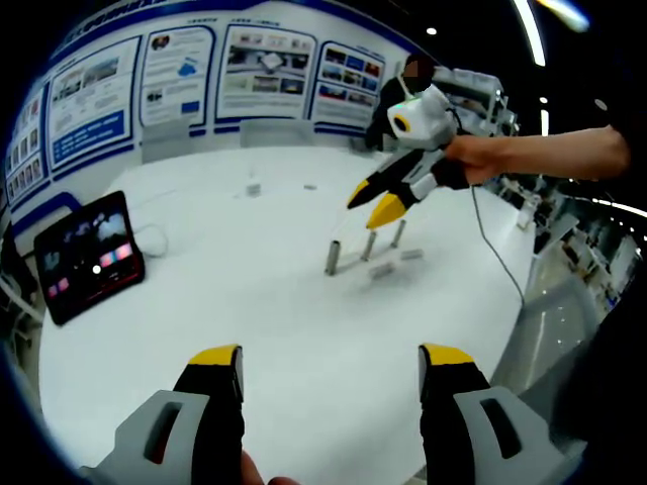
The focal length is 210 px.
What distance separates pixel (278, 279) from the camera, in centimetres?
Pixel (278, 279) sits about 29.7 centimetres away.
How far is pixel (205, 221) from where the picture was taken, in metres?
Approximately 0.378 metres.
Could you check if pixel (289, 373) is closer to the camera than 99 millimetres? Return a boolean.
False
